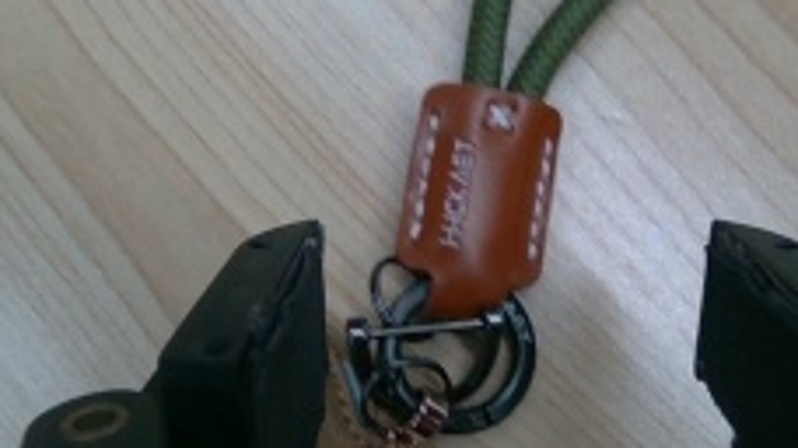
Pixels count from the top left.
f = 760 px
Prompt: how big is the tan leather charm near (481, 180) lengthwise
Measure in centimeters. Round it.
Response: Approx. 4 centimeters

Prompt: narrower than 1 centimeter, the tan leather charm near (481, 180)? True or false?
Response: False

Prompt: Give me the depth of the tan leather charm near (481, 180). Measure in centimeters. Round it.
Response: Approx. 13 centimeters

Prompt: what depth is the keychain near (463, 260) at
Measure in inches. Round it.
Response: Approx. 5 inches

